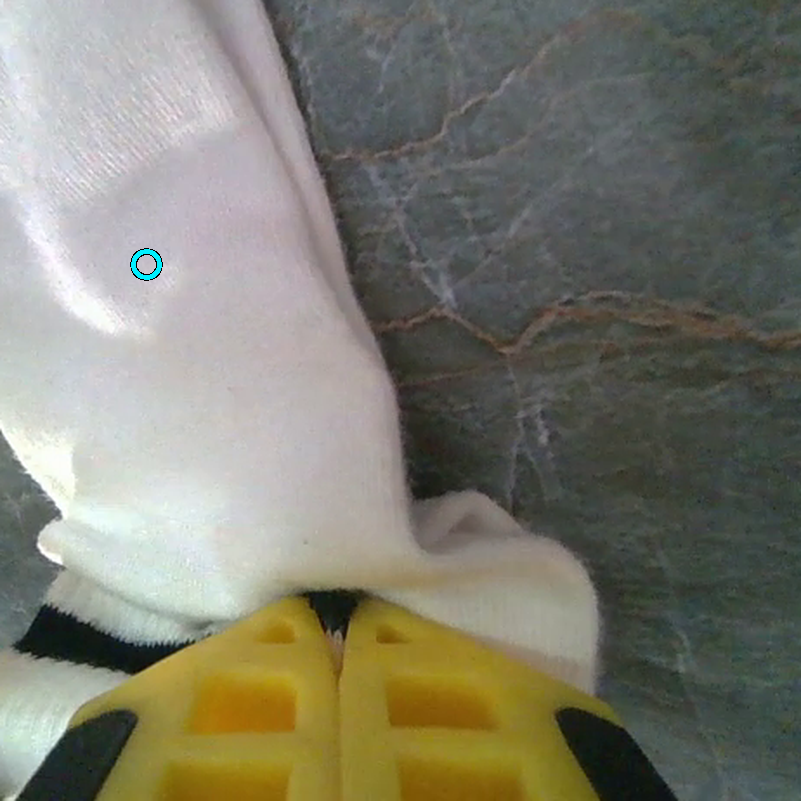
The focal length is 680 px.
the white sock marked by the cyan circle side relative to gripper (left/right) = Left
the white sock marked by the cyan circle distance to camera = 90 mm
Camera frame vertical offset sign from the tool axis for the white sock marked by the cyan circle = Up
